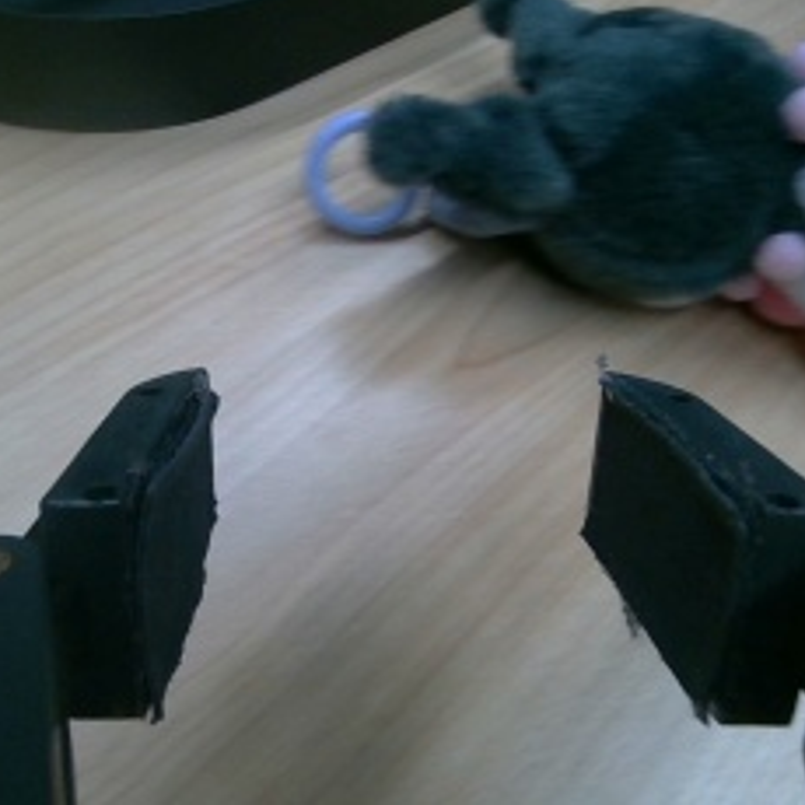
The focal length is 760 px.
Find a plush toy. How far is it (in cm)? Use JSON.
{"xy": [705, 169], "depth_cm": 14.2}
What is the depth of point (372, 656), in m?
0.126
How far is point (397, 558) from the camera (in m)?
0.136
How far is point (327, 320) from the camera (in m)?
0.165
